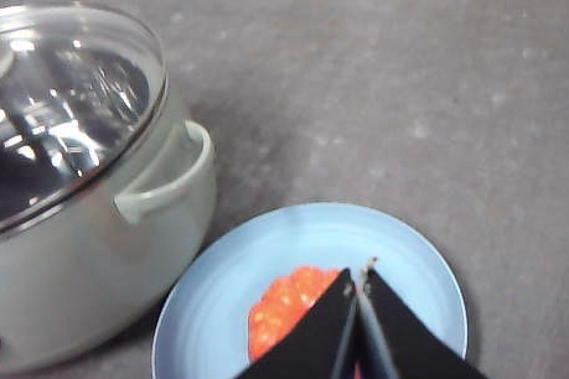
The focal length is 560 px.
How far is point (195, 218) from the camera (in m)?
0.386
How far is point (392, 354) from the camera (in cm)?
8.9
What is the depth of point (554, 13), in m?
0.639
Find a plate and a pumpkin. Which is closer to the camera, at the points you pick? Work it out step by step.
Plate: at (410, 276), depth ≈ 40.1 cm
Pumpkin: at (284, 313), depth ≈ 32.9 cm
Depths: 32.9 < 40.1
Answer: pumpkin
